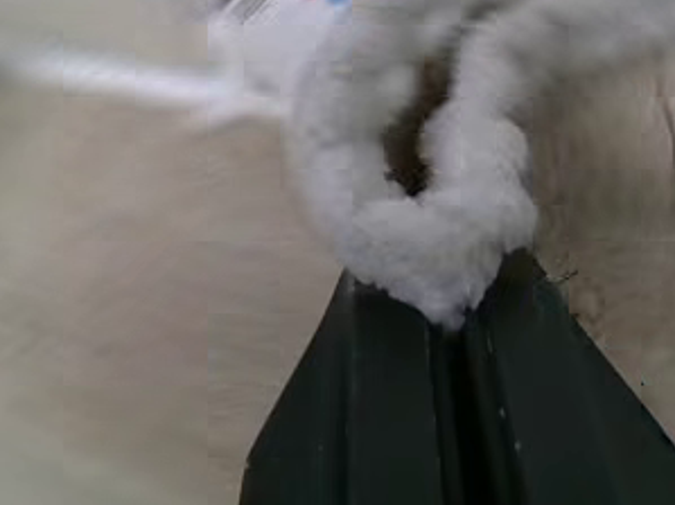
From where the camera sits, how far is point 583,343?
70 mm

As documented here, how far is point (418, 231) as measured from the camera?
7.4 cm

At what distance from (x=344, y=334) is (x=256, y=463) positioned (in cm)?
1.2

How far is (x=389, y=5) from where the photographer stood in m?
0.088

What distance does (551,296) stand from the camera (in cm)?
7.3

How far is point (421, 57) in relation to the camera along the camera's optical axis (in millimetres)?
86

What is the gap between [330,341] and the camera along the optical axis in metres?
0.072

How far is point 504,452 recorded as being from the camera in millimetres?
64

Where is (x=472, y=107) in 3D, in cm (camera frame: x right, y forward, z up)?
(1.3, 8.3, 1.4)

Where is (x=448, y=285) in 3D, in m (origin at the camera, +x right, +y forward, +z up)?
(0.009, 0.072, -0.003)

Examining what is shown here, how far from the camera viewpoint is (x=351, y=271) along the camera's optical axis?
2.96 inches

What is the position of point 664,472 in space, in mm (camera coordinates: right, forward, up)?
(24, 65, -16)

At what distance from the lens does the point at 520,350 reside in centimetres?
6.8

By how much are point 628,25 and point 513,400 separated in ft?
0.150
